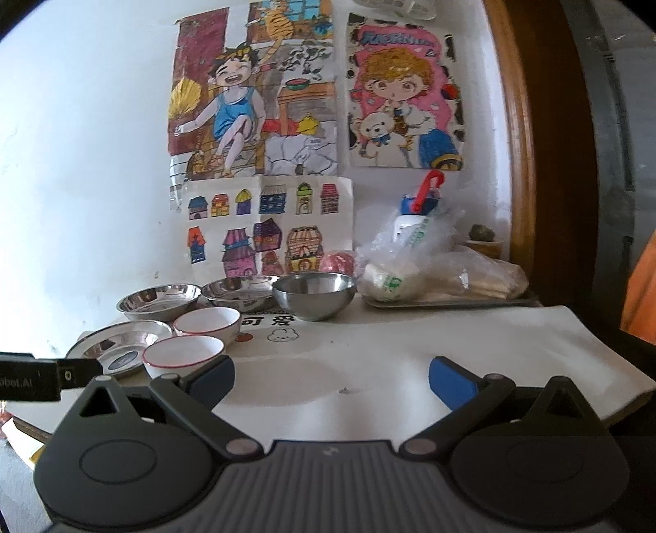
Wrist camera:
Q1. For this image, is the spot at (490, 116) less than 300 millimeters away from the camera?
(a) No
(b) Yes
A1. (a) No

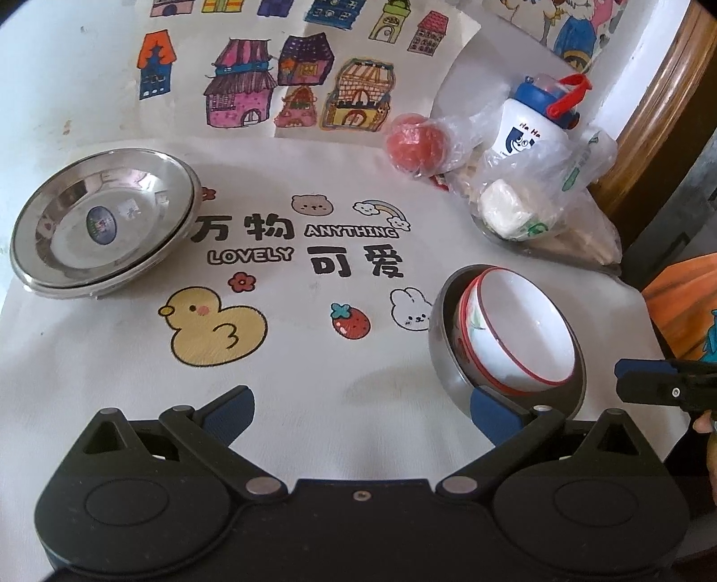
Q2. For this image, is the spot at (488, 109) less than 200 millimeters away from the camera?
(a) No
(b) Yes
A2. (a) No

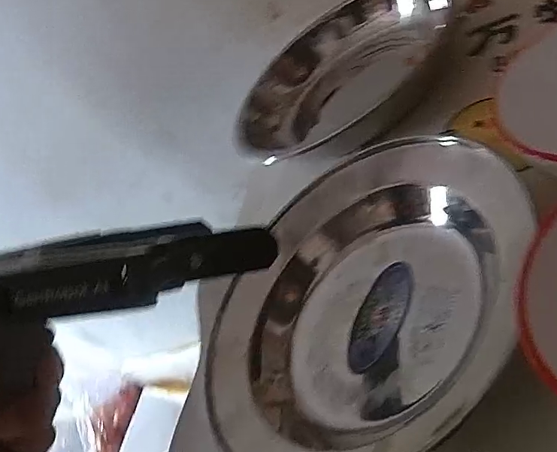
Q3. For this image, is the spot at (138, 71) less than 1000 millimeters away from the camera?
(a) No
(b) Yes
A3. (b) Yes

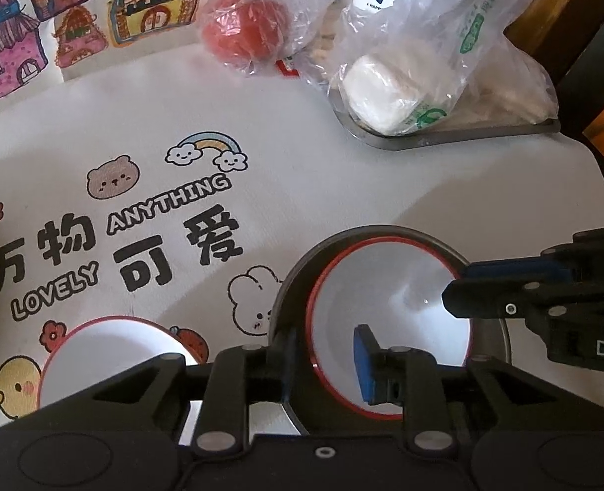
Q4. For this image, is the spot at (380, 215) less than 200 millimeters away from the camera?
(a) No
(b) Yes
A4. (a) No

